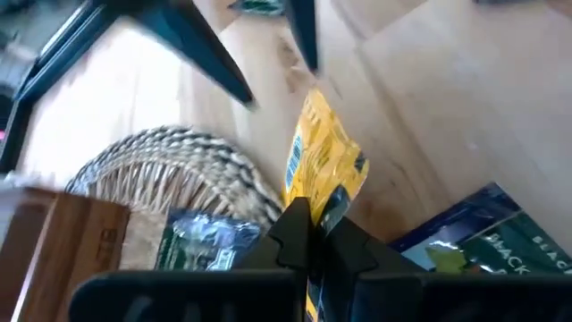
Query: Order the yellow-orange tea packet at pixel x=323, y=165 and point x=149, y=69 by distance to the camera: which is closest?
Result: the yellow-orange tea packet at pixel x=323, y=165
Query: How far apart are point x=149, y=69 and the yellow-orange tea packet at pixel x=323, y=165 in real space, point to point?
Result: 26.1 centimeters
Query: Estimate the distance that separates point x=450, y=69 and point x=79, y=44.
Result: 51.9 centimeters
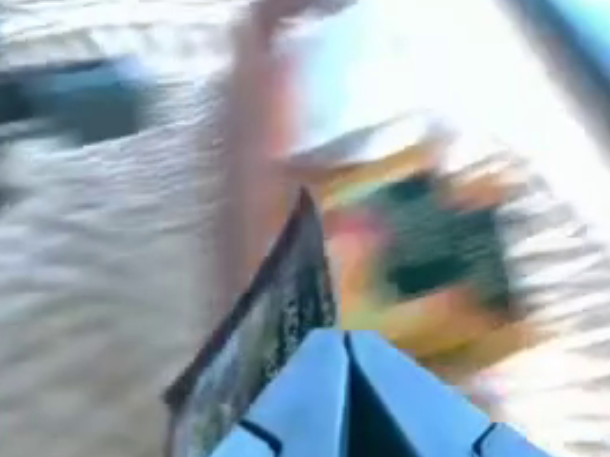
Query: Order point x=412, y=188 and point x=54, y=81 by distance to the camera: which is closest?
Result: point x=54, y=81
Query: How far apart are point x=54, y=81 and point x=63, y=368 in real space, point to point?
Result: 9.5 centimeters
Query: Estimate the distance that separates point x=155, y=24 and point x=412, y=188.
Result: 16.0 centimeters
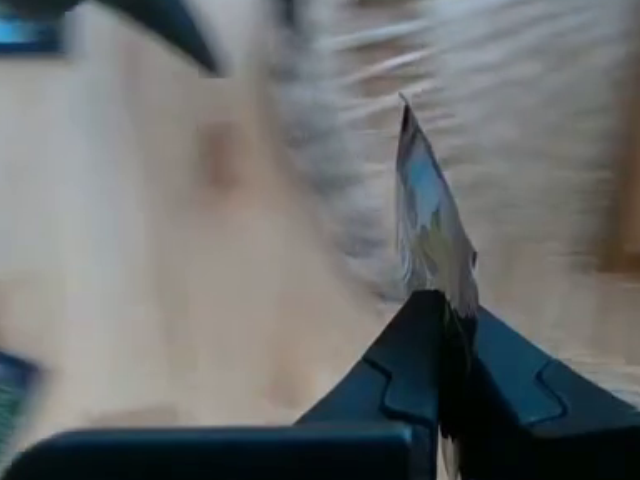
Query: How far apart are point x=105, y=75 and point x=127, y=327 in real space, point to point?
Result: 10.8 centimeters
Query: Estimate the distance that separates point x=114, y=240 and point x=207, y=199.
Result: 4.2 centimeters
